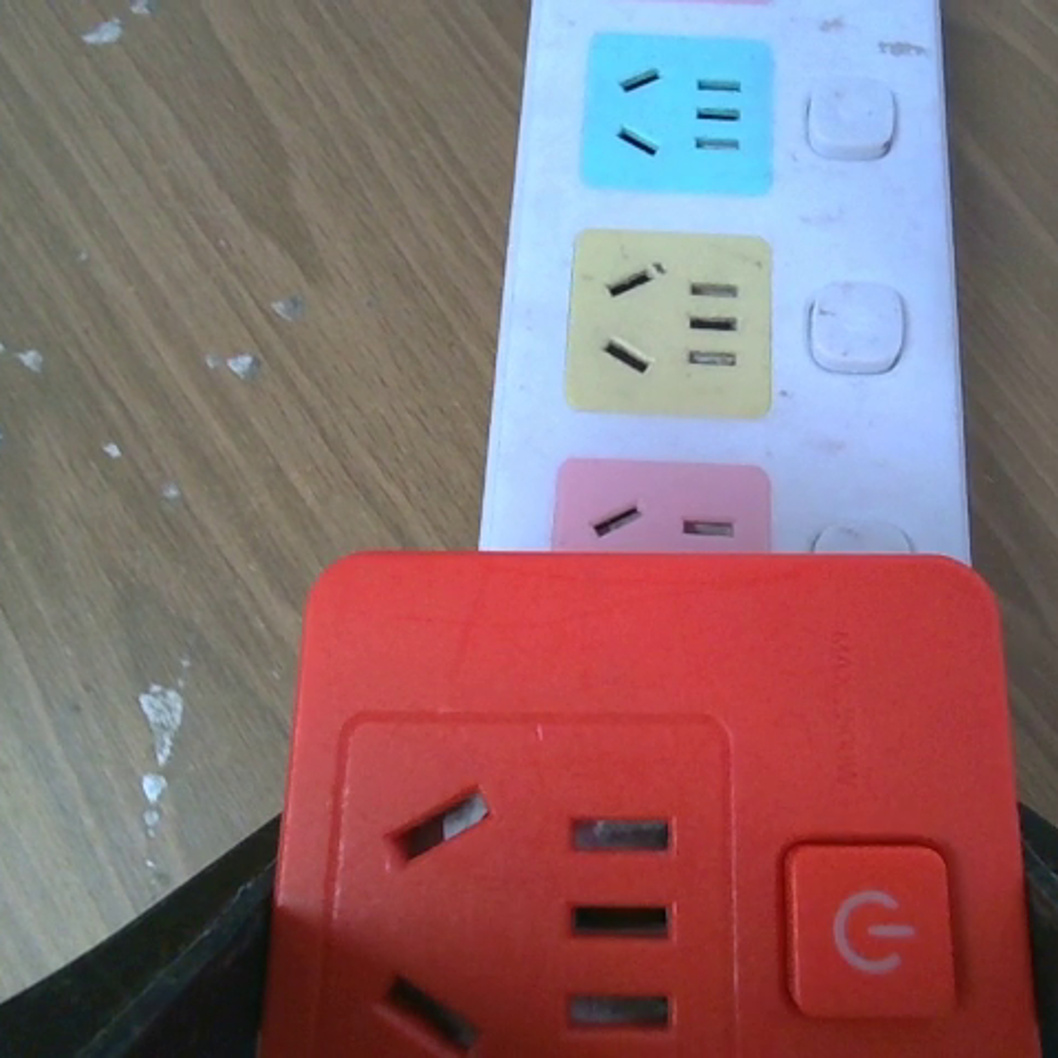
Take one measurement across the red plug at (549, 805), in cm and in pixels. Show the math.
True size ≈ 5.9 cm
Edges: (287, 805), (1015, 805)
Size in the image = 1015 − 287 = 728 px
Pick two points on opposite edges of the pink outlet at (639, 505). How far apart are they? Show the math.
True size ≈ 3.3 cm
Edges: (556, 505), (770, 505)
Size in the image = 770 − 556 = 214 px
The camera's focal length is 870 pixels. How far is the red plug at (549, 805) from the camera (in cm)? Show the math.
Depth = focal length × true size / size in the image = 870 × 5.9 / 728 = 7.1 cm
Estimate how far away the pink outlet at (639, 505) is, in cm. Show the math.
Depth = focal length × true size / size in the image = 870 × 3.3 / 214 = 13.4 cm
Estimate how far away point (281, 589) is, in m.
0.162
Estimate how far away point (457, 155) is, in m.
0.186
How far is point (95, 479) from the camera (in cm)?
16.6
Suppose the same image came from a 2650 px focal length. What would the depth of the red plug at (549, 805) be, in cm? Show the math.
Depth = focal length × true size / size in the image = 2650 × 5.9 / 728 = 21.5 cm
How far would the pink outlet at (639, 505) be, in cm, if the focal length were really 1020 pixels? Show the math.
Depth = focal length × true size / size in the image = 1020 × 3.3 / 214 = 15.7 cm
